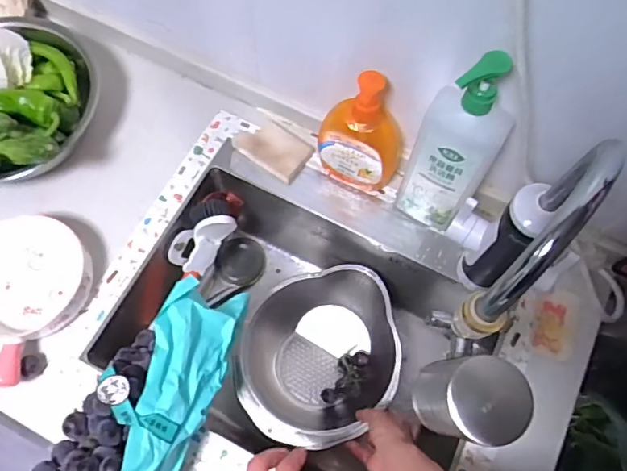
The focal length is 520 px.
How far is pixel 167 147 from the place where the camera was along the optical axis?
74.9 cm

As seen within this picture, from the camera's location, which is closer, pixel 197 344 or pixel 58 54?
pixel 197 344

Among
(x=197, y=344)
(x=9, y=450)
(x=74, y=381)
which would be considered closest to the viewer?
(x=197, y=344)

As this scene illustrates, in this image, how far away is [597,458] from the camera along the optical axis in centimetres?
70.0

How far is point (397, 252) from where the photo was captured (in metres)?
0.716

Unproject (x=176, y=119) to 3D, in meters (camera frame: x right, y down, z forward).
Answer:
(-0.200, -0.169, 0.765)

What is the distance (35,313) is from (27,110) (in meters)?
0.256

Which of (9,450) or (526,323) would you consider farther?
(9,450)

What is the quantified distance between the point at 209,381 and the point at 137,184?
1.005ft

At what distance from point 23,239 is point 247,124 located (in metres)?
0.335

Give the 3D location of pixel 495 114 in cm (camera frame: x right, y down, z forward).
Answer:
(18.3, -12.2, 52.7)

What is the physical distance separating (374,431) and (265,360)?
230mm

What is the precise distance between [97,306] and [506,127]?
20.76 inches

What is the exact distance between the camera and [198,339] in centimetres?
57.5

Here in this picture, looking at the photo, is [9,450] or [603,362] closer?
[603,362]

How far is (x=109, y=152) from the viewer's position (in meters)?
0.747

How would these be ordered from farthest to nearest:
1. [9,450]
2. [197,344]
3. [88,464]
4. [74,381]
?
1. [9,450]
2. [74,381]
3. [197,344]
4. [88,464]

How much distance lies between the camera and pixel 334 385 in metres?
0.796

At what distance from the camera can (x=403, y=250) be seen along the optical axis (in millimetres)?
708

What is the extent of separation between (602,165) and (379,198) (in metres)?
0.405

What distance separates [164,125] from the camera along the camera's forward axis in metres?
0.762

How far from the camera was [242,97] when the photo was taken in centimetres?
76.9

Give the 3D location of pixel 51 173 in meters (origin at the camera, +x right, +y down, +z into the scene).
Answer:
(-0.366, -0.086, 0.731)
